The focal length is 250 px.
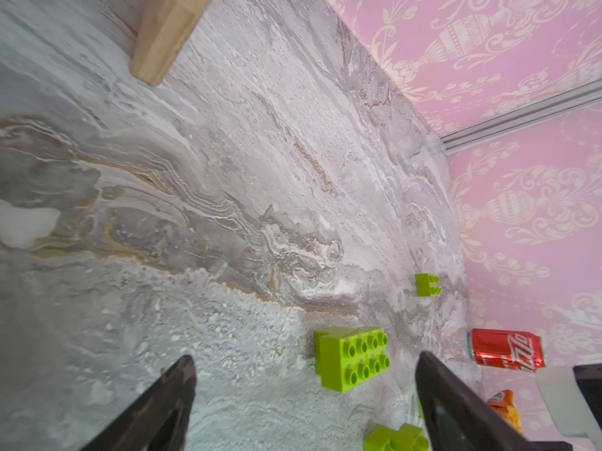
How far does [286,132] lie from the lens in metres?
0.23

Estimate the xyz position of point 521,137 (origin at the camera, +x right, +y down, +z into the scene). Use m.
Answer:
(0.558, -0.208, 0.623)

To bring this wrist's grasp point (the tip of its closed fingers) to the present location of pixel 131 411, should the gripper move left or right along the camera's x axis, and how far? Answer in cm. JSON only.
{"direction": "left", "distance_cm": 4.8}

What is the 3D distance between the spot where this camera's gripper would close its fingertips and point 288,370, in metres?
0.11

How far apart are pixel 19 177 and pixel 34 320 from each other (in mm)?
56

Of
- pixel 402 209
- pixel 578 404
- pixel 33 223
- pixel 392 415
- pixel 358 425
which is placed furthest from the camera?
pixel 402 209

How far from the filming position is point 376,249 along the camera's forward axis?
314mm

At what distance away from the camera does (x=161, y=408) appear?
0.08m

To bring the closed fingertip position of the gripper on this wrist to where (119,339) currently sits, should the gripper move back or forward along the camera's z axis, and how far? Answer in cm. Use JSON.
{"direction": "forward", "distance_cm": 2.7}

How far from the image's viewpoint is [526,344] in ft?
1.49

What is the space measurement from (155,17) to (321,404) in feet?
0.84

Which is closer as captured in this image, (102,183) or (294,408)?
(102,183)

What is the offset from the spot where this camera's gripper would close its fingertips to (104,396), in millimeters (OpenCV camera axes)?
(-90, 23, 20)

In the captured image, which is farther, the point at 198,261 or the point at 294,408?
the point at 294,408

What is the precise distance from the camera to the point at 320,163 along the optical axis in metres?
0.26

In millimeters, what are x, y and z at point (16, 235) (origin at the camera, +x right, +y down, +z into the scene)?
(-115, 4, 106)

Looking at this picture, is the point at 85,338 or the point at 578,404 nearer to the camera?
the point at 85,338

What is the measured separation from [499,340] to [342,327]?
43.6 centimetres

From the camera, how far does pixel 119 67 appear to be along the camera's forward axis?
14.2 cm

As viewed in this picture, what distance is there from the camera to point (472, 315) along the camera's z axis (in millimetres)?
588

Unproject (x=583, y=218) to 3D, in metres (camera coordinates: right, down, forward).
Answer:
(0.611, -0.015, 0.530)

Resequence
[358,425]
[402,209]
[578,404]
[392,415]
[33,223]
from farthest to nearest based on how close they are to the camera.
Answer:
[402,209] > [392,415] > [358,425] > [578,404] > [33,223]

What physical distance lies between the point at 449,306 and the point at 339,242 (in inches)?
13.92

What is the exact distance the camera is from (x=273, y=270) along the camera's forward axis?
19.5 centimetres

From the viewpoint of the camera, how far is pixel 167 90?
0.16 meters

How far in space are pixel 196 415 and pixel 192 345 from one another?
3.4cm

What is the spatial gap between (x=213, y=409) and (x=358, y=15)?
0.49 metres
